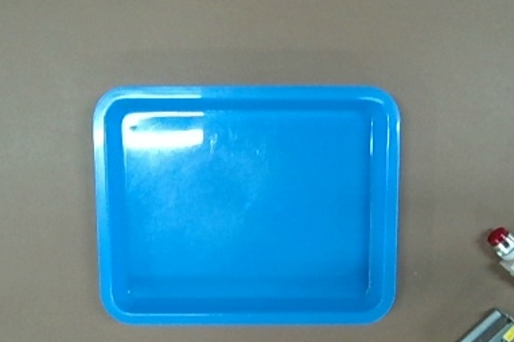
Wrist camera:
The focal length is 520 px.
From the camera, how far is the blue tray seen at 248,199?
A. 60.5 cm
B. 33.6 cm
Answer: A
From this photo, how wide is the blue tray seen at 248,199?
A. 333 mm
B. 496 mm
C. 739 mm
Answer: A
